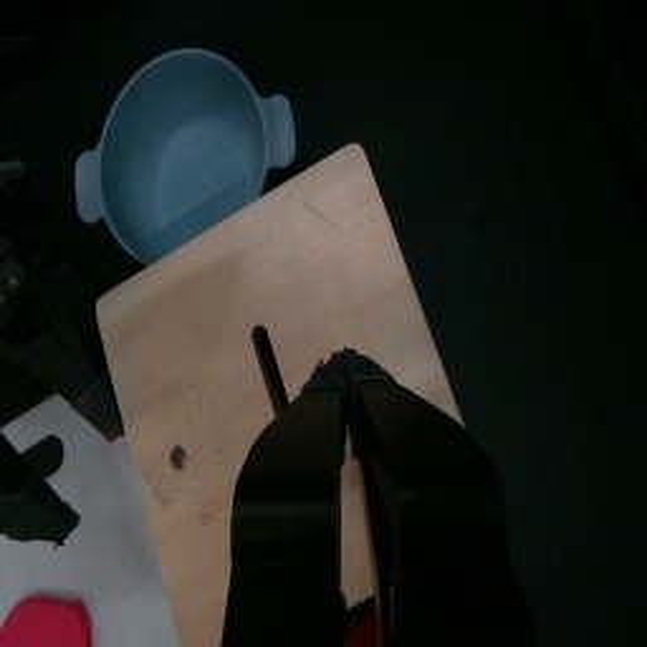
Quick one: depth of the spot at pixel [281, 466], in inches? 3.1 in from the camera.
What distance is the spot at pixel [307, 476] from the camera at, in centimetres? I'd estimate 7.6 cm.
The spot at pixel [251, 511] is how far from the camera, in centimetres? It's 7.1 cm away.
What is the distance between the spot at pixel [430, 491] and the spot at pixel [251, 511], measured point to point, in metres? Estimated: 0.033 m.
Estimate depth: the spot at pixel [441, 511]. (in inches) Roughly 2.8 in.
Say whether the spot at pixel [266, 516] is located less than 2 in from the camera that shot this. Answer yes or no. No.
